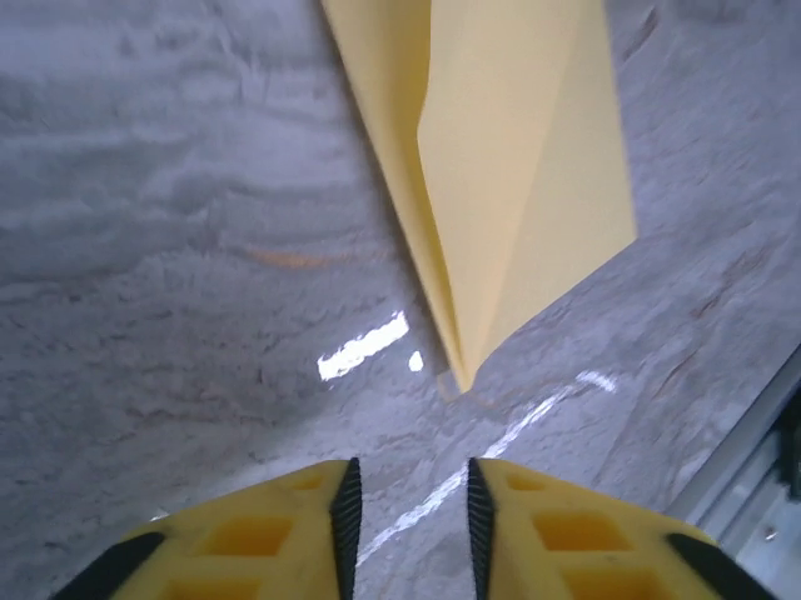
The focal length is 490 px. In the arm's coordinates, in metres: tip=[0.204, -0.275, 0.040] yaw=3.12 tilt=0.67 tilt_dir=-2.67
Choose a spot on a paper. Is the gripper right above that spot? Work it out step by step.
Paper: at (488, 99)
Going straight down, the gripper lands at: (344, 434)
Offset right in the image ≈ 0.041 m
Offset up in the image ≈ 0.080 m
Image right, in the arm's axes = (cos(yaw), sin(yaw)) = (cos(3.12), sin(3.12)) = (-1.000, 0.022)
Image up, in the arm's axes = (-sin(yaw), cos(yaw)) = (-0.022, -1.000)
Move = offset right × image right + offset up × image up = 0.041 × (-1.000, 0.022) + 0.080 × (-0.022, -1.000) = (-0.043, -0.079) m
Goal = tip + move = (0.204, -0.275) + (-0.043, -0.079) = (0.161, -0.354) m
Length of the move = √((-0.043)² + (-0.079)²) = 0.090 m
Lined up (within 0.02 m)? 0.090 ≥ 0.02, so no
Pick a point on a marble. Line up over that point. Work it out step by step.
Marble: at (202, 243)
Going straight down, the gripper lands at: (344, 434)
Offset right in the image ≈ -0.029 m
Offset up in the image ≈ 0.045 m
Image right, in the arm's axes = (cos(yaw), sin(yaw)) = (cos(3.12), sin(3.12)) = (-1.000, 0.022)
Image up, in the arm's axes = (-sin(yaw), cos(yaw)) = (-0.022, -1.000)
Move = offset right × image right + offset up × image up = -0.029 × (-1.000, 0.022) + 0.045 × (-0.022, -1.000) = (0.028, -0.046) m
Goal = tip + move = (0.204, -0.275) + (0.028, -0.046) = (0.232, -0.321) m
Length of the move = √(0.028² + (-0.046)²) = 0.054 m
Lined up before the move (within 0.02 m)? 0.054 ≥ 0.02, so no
